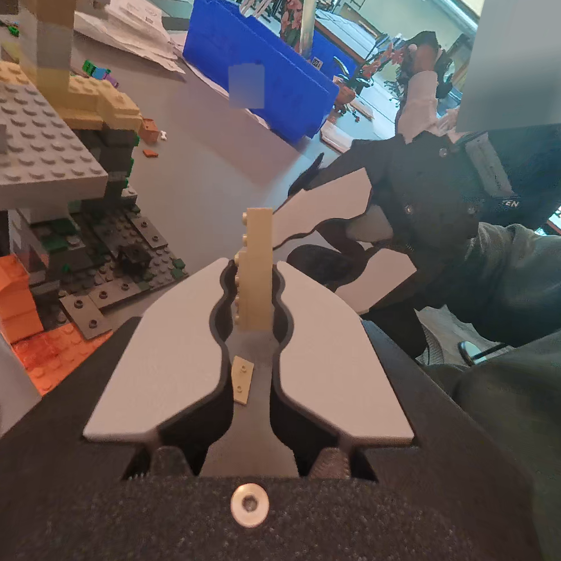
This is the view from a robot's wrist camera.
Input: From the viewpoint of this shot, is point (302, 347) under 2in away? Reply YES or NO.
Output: NO
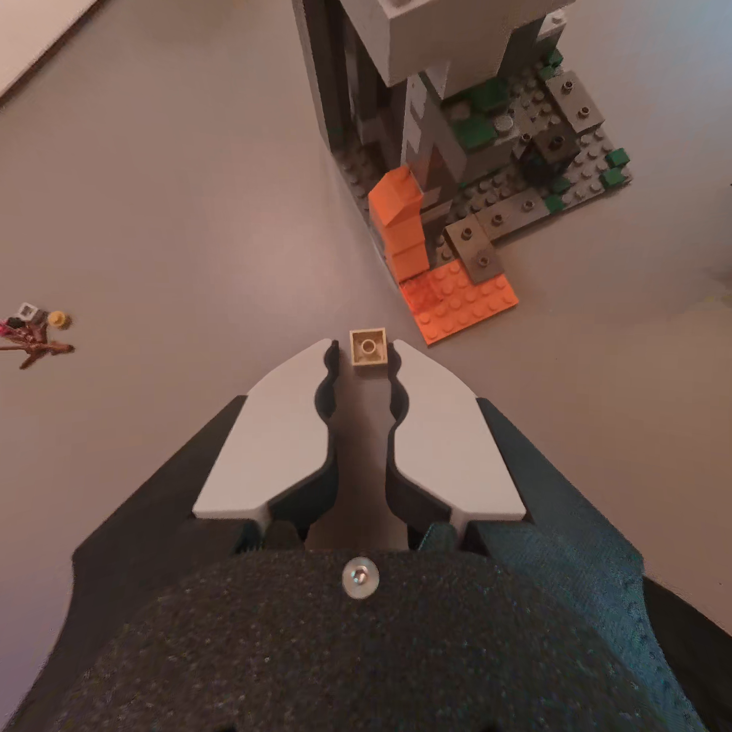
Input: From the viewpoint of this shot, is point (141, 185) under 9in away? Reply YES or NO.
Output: YES
